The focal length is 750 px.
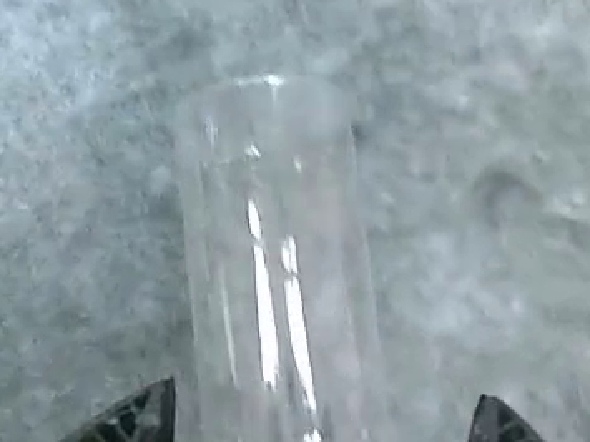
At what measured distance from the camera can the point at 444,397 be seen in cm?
19.6

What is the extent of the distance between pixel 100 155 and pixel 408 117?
86 mm

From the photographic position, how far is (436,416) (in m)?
0.195

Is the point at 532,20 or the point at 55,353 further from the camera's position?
the point at 532,20

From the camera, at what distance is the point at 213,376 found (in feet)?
0.626

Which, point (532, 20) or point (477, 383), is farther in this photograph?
point (532, 20)

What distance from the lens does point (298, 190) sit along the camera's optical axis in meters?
0.205

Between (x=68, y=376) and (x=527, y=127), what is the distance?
0.143 m

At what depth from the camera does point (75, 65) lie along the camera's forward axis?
21.1 cm

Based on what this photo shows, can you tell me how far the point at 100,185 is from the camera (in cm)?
20.2

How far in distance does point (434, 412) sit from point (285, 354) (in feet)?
0.138

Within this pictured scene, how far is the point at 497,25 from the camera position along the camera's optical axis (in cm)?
22.6

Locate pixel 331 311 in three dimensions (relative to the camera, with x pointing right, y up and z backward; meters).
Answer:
(0.010, -0.024, -0.198)

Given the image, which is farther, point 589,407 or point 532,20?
point 532,20

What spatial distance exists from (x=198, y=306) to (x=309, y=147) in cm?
5.4

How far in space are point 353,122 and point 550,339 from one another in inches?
3.14

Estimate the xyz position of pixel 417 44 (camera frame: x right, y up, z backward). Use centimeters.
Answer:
(3.5, 5.0, -22.2)

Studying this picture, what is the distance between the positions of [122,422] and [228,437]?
0.074 meters

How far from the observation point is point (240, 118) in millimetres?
209

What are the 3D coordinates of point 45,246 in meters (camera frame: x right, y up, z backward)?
(-0.066, -0.007, -0.196)

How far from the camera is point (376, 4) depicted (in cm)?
22.4
